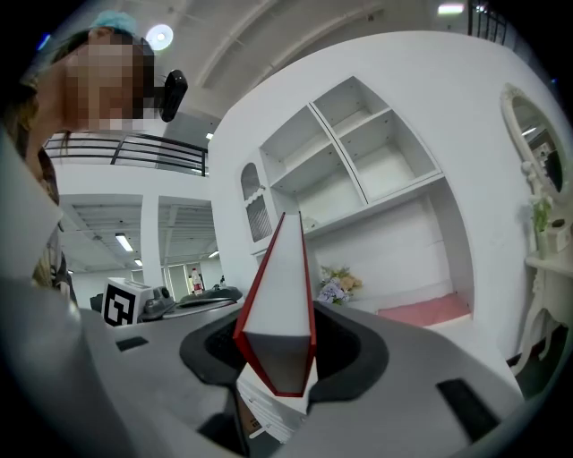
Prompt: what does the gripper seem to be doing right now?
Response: it seems to be holding a book, probably to move it or put it on a shelf.

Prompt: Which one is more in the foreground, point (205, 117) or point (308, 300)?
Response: Point (308, 300) is closer to the camera.

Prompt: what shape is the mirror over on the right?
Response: it's oval, with an ornate frame.

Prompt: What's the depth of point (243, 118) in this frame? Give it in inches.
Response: It's about 52.3 inches away.

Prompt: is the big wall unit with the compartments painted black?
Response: no, the wall unit is white.

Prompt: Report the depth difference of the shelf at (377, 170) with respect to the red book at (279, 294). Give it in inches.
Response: I'd say 19.6 inches.

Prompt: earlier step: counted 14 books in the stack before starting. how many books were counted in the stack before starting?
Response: 14 books were counted.

